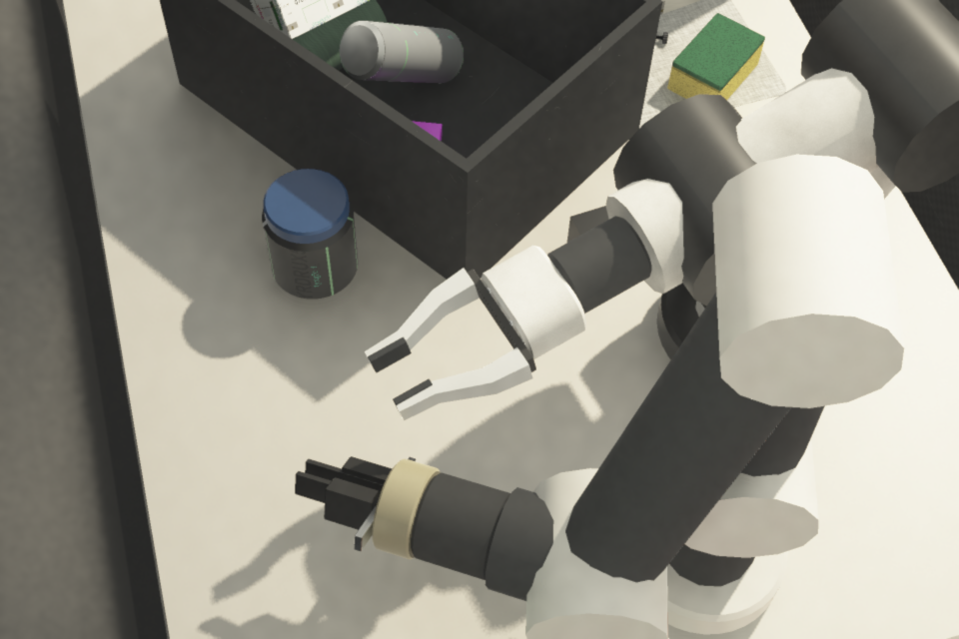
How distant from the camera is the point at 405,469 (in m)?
0.94

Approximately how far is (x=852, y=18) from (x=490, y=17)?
0.47 metres

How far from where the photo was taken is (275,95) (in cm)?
119.4

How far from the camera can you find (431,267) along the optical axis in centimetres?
120.6

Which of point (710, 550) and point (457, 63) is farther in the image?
point (457, 63)

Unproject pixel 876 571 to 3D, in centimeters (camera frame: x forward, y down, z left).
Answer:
(105.6, 20.1, -31.7)

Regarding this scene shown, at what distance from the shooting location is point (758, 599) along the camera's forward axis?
3.293 feet

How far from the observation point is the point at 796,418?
78.9cm

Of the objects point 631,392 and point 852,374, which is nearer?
point 852,374

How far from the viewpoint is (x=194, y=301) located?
1183 mm

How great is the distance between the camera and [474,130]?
1.29 metres

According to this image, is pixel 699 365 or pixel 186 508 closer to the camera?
pixel 699 365

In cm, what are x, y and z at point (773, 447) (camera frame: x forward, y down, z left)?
(81.9, 7.9, -18.2)

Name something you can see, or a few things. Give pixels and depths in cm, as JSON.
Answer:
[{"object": "sponge", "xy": [716, 59], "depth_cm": 130.3}]

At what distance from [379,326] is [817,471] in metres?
0.40

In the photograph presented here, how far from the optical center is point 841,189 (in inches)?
27.95

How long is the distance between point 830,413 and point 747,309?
18.93 inches

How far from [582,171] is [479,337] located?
201 mm
